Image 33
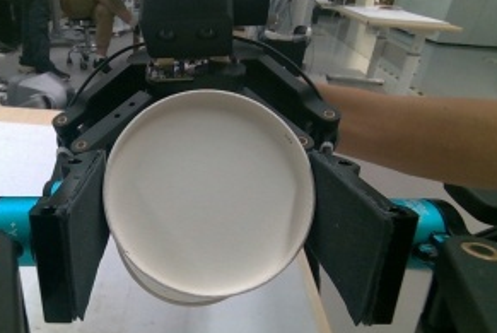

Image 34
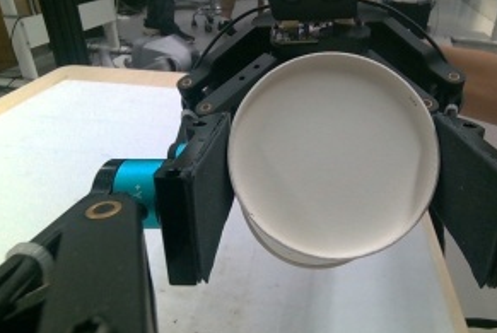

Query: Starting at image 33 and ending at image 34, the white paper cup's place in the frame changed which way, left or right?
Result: Right
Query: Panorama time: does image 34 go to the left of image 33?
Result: Yes
